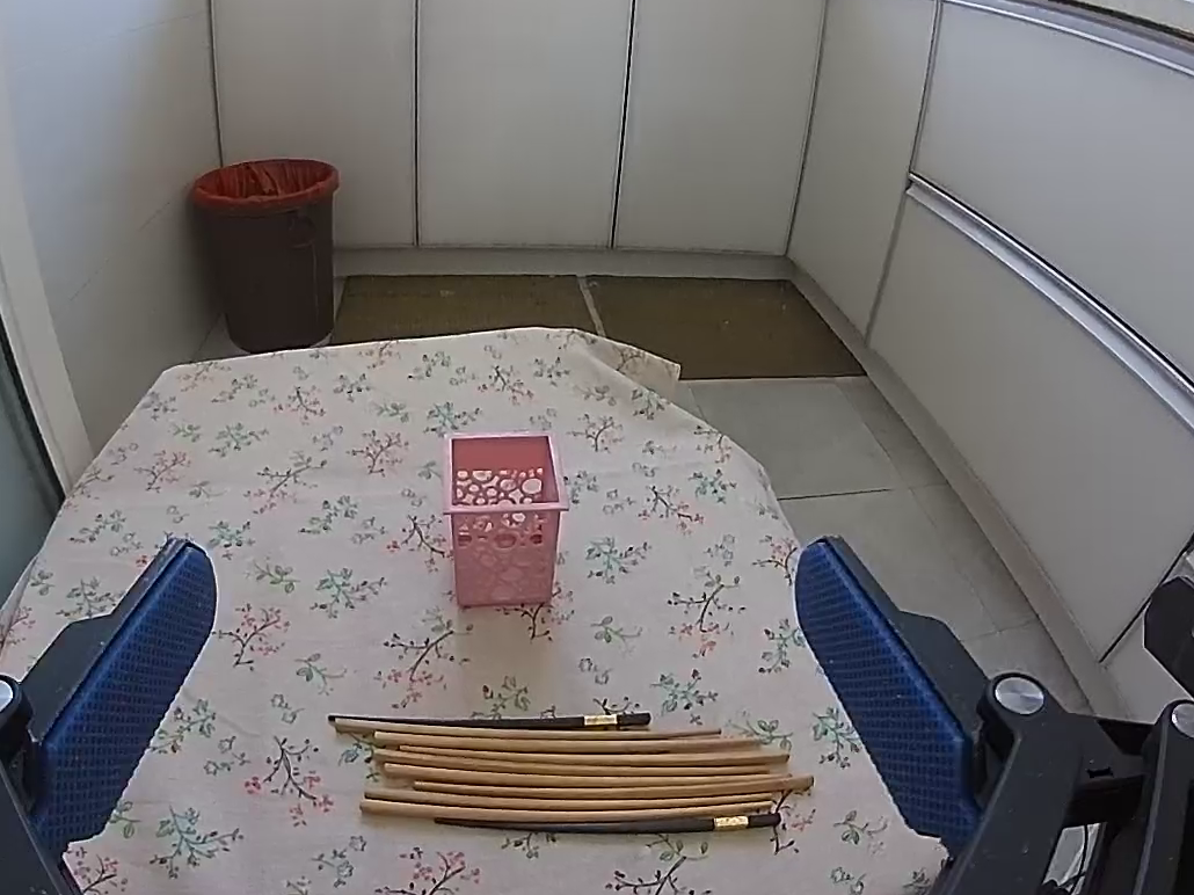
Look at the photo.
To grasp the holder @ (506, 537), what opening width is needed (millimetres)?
approx. 70 mm

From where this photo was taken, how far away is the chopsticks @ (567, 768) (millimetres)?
approx. 371 mm

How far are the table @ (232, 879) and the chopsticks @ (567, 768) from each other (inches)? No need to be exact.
approx. 8 in

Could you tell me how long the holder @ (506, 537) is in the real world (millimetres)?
approx. 123 mm

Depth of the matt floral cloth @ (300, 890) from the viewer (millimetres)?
approx. 291 mm

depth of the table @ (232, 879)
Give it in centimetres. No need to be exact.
approx. 29 cm

